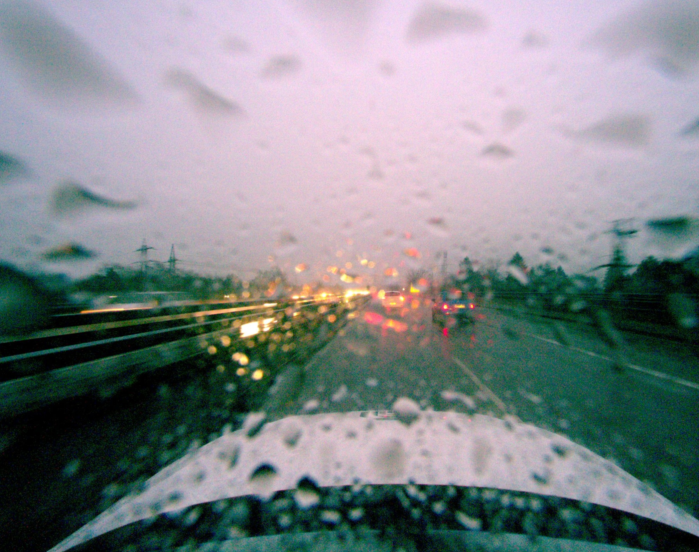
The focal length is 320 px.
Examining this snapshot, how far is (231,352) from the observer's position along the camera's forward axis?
5.54 m

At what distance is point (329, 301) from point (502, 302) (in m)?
14.0

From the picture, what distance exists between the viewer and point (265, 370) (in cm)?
601

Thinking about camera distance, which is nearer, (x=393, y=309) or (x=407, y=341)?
(x=407, y=341)

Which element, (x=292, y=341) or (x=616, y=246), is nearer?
(x=292, y=341)

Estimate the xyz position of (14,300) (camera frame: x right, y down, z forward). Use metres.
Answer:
(-16.03, 1.24, 17.30)

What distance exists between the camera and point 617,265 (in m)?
19.6

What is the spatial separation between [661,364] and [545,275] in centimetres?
3156

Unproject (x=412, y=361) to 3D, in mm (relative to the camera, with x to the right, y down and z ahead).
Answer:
(1359, 1804, 6738)

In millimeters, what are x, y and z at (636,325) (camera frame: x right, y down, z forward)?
(10180, 1741, 10411)

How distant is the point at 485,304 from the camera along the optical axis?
13.1m

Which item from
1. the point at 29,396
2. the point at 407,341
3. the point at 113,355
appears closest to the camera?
the point at 113,355

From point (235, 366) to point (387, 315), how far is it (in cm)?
1759

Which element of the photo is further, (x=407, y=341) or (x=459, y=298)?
(x=459, y=298)

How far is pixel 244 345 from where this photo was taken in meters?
6.20

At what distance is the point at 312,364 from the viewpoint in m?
6.85

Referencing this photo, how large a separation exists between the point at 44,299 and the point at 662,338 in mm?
27285

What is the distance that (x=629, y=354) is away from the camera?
21.5 ft

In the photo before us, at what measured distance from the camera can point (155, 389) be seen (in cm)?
371

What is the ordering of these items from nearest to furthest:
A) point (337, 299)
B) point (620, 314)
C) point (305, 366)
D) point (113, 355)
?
point (113, 355) < point (305, 366) < point (620, 314) < point (337, 299)

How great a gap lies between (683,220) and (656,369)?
15552 mm

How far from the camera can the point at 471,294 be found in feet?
43.4

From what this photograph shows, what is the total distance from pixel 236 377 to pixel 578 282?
18.5 metres
